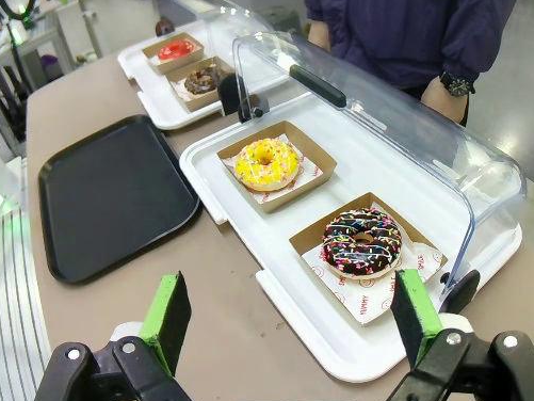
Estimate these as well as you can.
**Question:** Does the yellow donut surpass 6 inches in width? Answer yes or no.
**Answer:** No

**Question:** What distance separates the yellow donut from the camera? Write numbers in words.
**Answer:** Twenty-two inches

